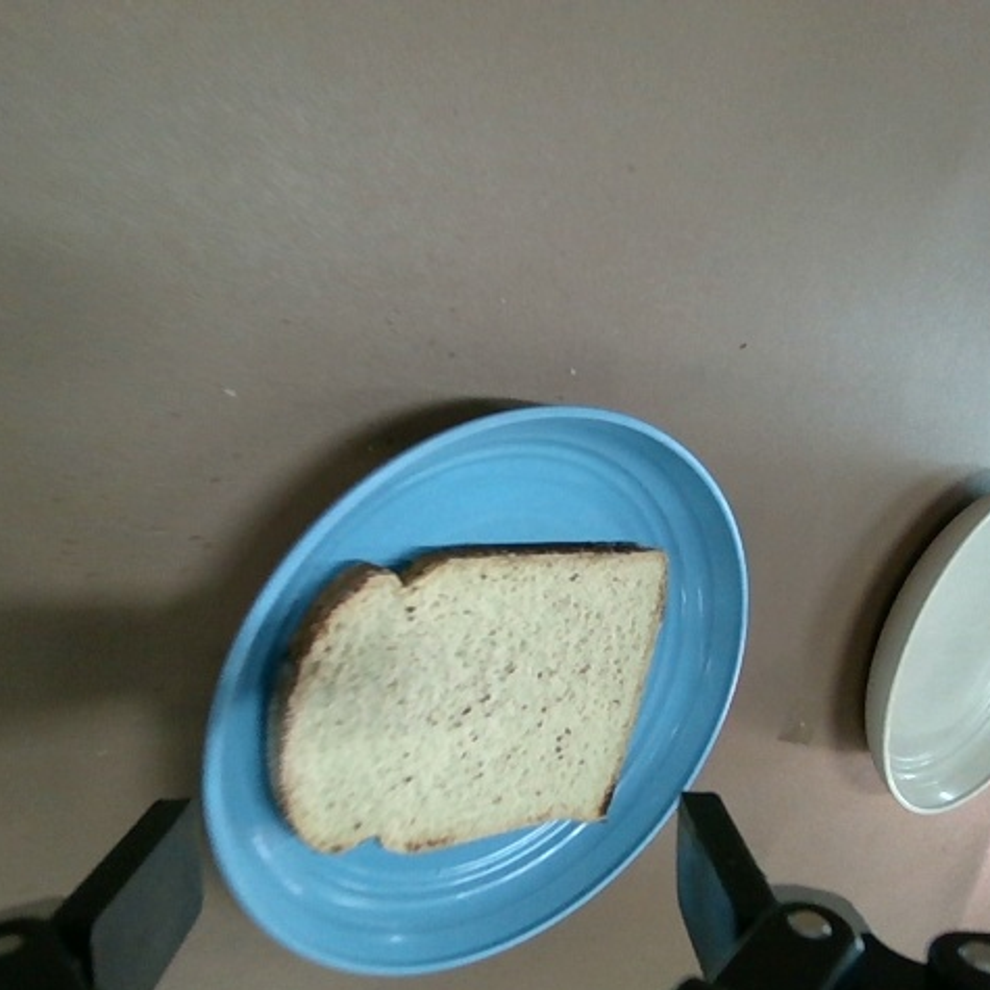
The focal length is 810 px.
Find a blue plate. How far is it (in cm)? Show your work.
Location: (545, 474)
Edges: (250, 914), (699, 465)
Size in the image = √((699 − 250)² + (914 − 465)²) = 635 px
Real size ≈ 19.5 cm
Distance from the camera = focal length × real size / size in the image = 810 × 19.5 / 635 = 24.9 cm
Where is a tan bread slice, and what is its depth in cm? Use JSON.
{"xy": [457, 703], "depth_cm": 25.6}
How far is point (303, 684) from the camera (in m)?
0.227
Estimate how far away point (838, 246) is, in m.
0.313
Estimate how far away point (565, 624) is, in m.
0.271
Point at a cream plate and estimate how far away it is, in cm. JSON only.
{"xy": [984, 630], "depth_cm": 46.4}
